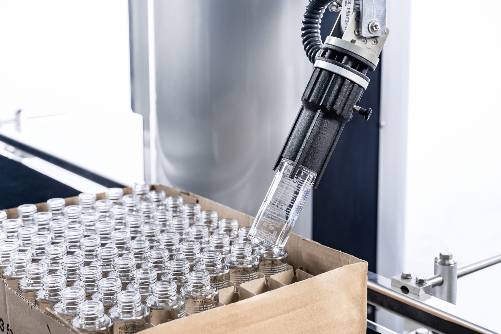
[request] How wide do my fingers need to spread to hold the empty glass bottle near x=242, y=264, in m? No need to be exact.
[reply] 0.05m.
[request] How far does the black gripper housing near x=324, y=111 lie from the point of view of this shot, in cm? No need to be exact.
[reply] 80cm.
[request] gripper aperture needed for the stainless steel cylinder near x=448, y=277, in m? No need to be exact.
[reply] 0.03m.
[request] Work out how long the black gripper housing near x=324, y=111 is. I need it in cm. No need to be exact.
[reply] 14cm.
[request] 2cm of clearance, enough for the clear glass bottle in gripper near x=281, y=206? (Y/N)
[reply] N.
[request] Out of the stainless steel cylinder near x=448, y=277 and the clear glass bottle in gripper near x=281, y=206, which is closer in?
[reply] The clear glass bottle in gripper.
